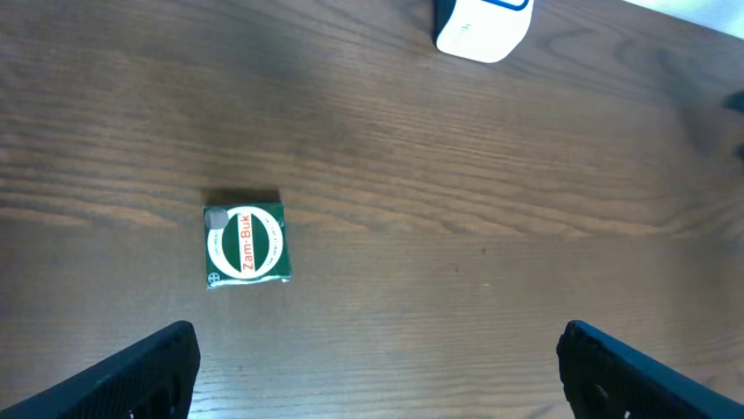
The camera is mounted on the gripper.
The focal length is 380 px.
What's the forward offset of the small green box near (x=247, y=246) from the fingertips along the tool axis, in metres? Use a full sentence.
Moving straight along its axis, the tool tip reaches the level of the small green box near (x=247, y=246) after 0.180 metres.
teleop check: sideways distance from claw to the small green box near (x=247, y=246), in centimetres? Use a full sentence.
In the left-right direction, the small green box near (x=247, y=246) is displaced from the claw by 9.9 centimetres to the left.
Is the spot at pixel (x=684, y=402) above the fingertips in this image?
No.
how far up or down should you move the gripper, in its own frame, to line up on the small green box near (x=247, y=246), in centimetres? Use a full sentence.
The TCP, moving up or down in the tool frame to center on the small green box near (x=247, y=246), needs to go 8.2 centimetres down.
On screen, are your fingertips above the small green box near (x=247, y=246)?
No.
